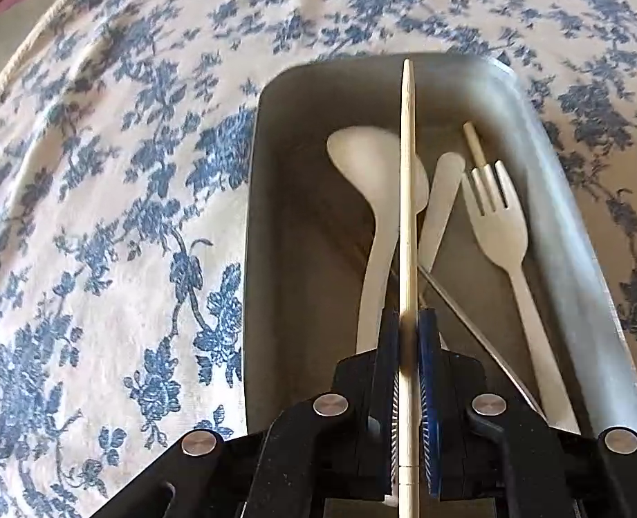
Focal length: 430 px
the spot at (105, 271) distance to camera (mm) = 215
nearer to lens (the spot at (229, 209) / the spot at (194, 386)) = spot at (194, 386)
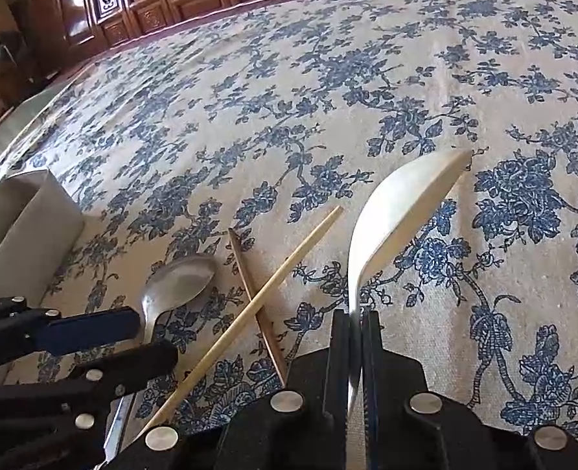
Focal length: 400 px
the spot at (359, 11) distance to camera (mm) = 438
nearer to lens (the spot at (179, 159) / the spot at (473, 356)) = spot at (473, 356)
